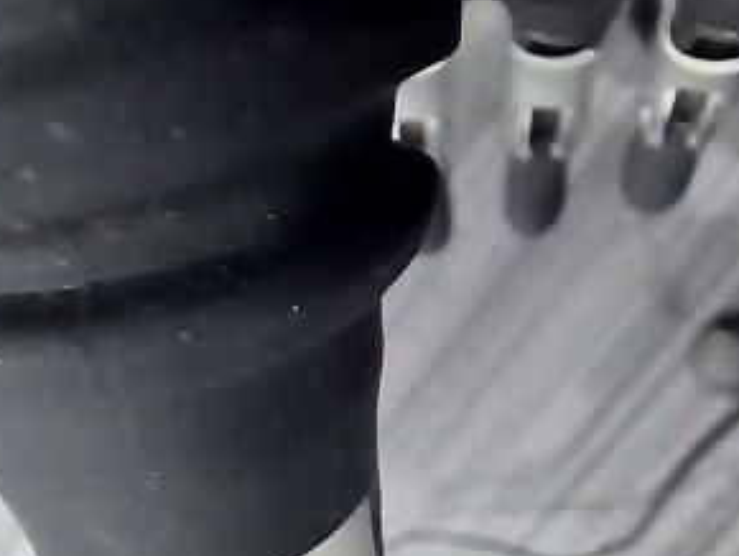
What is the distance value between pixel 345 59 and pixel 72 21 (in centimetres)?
1.8

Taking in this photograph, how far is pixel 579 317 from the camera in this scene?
624 millimetres

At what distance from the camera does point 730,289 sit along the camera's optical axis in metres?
0.566

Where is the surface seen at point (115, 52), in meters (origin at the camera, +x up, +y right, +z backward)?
(0.014, -0.015, -0.050)

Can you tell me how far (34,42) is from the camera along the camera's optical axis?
0.049 metres

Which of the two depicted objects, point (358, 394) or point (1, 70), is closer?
point (1, 70)

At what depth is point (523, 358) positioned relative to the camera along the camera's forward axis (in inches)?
25.44

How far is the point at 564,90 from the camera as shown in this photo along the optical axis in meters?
0.169

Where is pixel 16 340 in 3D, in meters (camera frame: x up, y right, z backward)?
(-0.004, -0.024, -0.056)

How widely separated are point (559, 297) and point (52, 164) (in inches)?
23.91

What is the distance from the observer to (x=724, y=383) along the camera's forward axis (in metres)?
0.566

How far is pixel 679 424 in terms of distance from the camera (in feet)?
1.923

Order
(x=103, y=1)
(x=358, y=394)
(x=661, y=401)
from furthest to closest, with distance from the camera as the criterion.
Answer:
1. (x=661, y=401)
2. (x=358, y=394)
3. (x=103, y=1)

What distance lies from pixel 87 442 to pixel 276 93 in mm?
30

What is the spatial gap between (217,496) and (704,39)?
99 mm

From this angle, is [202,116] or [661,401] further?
[661,401]

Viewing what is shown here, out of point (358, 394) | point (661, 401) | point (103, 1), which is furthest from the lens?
point (661, 401)

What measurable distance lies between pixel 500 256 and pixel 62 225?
61.6 centimetres

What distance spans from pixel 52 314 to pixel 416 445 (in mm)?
655

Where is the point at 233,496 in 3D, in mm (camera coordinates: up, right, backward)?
(-18, -11, -64)

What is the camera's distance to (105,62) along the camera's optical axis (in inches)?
1.98

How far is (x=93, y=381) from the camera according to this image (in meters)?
0.058
